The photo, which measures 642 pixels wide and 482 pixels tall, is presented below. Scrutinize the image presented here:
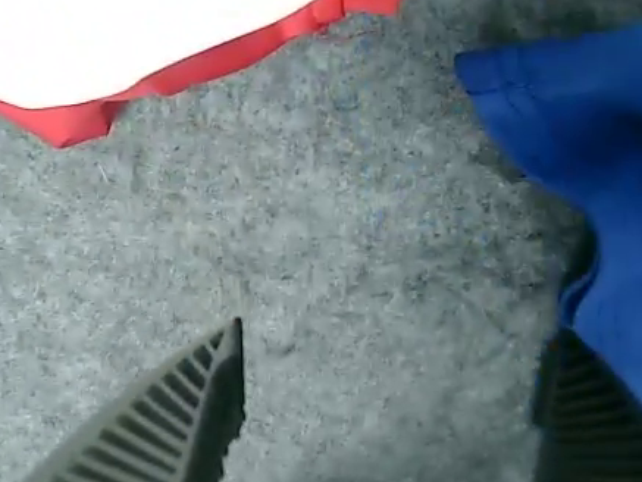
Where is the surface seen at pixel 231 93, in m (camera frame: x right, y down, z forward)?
(-0.023, -0.038, 0.171)

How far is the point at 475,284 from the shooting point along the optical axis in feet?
0.694

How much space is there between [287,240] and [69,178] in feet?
0.202

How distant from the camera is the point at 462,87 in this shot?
17.9 cm

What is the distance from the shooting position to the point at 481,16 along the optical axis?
172mm

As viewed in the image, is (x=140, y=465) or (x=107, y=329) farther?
(x=107, y=329)

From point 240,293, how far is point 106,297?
3.9 cm

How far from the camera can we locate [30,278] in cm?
19.1

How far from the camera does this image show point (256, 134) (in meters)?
0.173

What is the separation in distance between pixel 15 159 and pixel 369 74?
9.6 centimetres

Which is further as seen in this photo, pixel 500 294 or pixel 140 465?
pixel 500 294

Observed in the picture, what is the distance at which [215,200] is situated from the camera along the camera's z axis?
0.180 metres

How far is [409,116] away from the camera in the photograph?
180 millimetres

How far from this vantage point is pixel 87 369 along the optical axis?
0.682 ft

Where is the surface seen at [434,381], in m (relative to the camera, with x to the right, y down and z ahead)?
(0.038, 0.047, 0.229)

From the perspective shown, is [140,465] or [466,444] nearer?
[140,465]

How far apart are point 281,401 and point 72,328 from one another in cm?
7.0

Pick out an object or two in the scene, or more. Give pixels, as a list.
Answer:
- red shirt (272,44)
